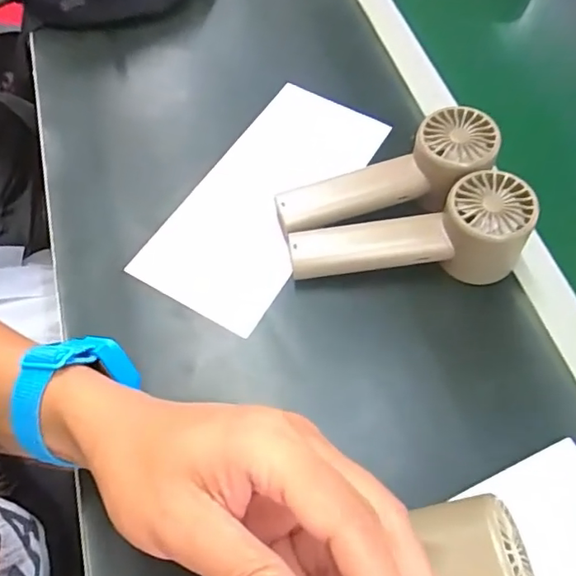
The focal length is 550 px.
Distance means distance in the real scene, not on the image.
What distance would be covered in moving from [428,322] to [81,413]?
0.784 ft

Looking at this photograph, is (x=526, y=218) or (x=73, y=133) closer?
(x=526, y=218)

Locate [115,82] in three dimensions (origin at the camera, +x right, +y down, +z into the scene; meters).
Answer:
(-0.155, -0.184, 0.495)

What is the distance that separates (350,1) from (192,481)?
507 mm

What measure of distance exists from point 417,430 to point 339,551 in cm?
21.1

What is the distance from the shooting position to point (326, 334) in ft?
1.234

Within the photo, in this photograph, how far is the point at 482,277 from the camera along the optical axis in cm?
38.3

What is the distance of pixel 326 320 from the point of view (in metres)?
0.378

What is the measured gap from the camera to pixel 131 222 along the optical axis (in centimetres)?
40.5

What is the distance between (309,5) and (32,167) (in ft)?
1.863

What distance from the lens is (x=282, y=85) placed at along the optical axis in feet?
1.563

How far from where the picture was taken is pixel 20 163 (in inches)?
34.82

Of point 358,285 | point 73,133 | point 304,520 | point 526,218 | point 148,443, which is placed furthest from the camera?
point 73,133

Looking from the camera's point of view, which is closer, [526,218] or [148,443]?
[148,443]

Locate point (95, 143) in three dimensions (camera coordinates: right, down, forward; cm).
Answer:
(-15.7, -11.8, 45.1)

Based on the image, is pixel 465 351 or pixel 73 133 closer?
pixel 465 351

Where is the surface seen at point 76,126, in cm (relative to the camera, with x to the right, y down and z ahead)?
(-17.6, -13.4, 45.9)

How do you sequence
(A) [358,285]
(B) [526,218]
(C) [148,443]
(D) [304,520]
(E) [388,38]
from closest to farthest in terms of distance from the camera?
(D) [304,520], (C) [148,443], (B) [526,218], (A) [358,285], (E) [388,38]

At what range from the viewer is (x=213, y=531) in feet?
0.582

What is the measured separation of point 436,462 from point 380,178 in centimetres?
19.6

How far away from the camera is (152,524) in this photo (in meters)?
0.181

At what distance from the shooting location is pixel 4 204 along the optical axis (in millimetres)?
919

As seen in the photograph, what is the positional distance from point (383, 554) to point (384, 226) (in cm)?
25.2
